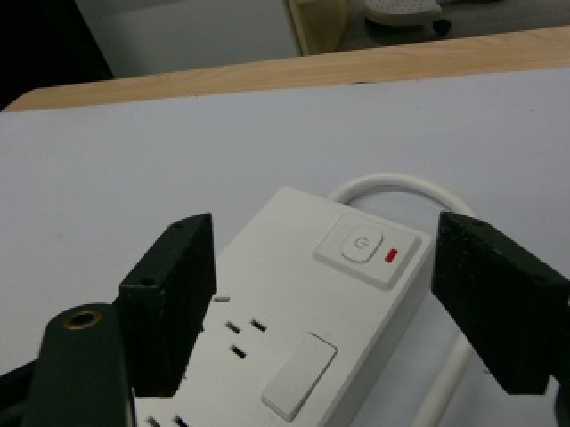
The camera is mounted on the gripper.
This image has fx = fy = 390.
Is the distance from the camera to the power strip at 307,303 smaller than the distance from the camera to point 182,54? Return a boolean.
Answer:
True
Is the distance from the camera to point 408,48 smaller than the distance from the camera to point 323,178? Return a boolean.
Answer:
False
Is the distance from the camera to point 228,257 smaller than the distance from the camera to point 150,386? Return a boolean.
Answer:
False
